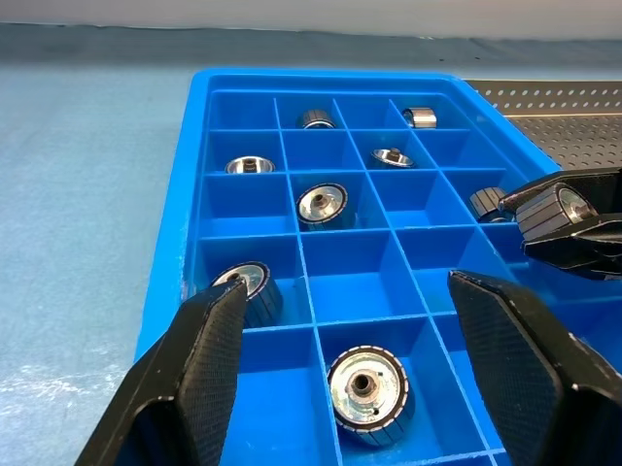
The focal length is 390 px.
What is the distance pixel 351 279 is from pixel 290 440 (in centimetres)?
9.6

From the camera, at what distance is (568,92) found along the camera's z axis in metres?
0.435

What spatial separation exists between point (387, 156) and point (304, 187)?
0.247 ft

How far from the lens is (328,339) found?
0.576ft

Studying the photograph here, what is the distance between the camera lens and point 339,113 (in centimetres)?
31.7

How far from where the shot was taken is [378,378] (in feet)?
0.524

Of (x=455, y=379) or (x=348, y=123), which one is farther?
(x=348, y=123)

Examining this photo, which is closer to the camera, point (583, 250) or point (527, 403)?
point (527, 403)

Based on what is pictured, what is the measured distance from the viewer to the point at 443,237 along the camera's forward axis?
22.2cm

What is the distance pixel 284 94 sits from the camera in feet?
1.074

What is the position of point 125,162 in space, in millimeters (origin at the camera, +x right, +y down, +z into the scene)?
(-165, -65, 337)

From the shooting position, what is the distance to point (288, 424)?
0.569ft

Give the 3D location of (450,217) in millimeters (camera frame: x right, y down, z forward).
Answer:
(88, -12, 245)

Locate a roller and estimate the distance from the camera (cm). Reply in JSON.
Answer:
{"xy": [365, 385], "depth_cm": 16.0}

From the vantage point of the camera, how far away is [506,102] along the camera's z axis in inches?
16.73

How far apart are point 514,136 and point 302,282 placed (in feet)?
0.620

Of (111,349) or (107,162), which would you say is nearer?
(111,349)

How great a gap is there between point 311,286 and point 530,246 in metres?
0.114
